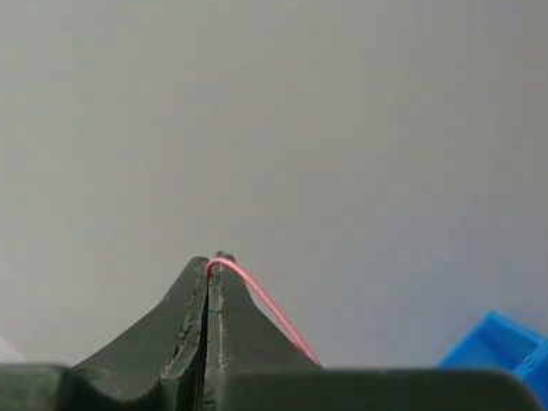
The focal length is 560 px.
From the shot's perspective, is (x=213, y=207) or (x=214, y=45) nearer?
(x=214, y=45)

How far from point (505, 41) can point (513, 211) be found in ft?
0.747

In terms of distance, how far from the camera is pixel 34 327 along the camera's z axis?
107.7 cm

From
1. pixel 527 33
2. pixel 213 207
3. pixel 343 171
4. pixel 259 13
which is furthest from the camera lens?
pixel 213 207

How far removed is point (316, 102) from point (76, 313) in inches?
24.12

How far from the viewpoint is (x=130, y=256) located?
3.132 ft

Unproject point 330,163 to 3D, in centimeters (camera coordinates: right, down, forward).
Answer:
(8.0, -6.0, 81.0)

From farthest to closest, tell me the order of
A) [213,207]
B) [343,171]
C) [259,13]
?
[213,207], [343,171], [259,13]

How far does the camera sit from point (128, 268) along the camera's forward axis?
965 mm

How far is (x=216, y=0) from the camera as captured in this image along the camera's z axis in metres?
0.752

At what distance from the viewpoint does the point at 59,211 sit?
95.2cm

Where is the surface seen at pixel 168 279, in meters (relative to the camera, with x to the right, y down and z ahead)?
(-0.184, 0.128, 0.955)

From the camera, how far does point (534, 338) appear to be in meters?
0.699

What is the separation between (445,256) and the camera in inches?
32.46

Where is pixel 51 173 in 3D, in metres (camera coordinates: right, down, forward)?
(-0.381, -0.054, 0.924)

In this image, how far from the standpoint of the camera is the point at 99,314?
1.023 m

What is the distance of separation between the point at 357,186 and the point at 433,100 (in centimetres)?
15.8

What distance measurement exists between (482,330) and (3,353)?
0.885m

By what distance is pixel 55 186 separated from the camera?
932mm

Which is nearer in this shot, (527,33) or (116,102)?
(527,33)

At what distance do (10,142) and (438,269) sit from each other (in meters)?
0.725

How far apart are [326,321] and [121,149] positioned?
430mm
